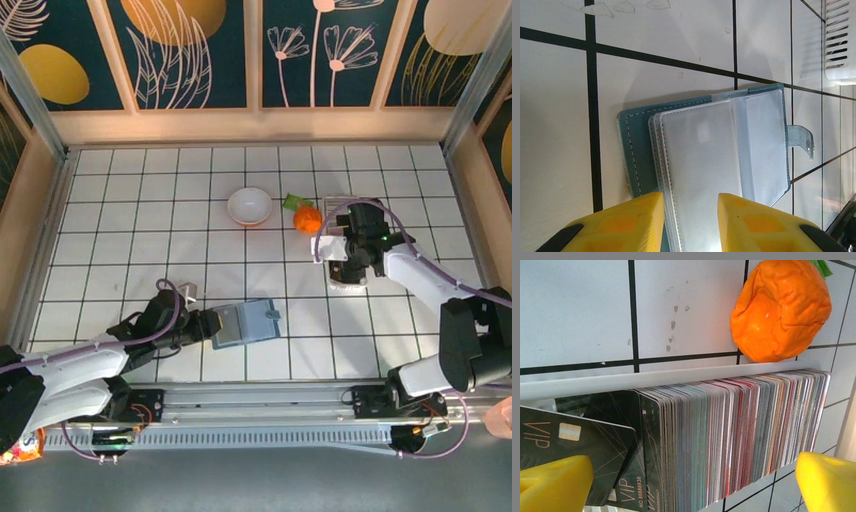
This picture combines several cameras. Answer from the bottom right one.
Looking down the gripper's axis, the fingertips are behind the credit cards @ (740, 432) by 4.2cm.
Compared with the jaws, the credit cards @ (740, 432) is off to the right.
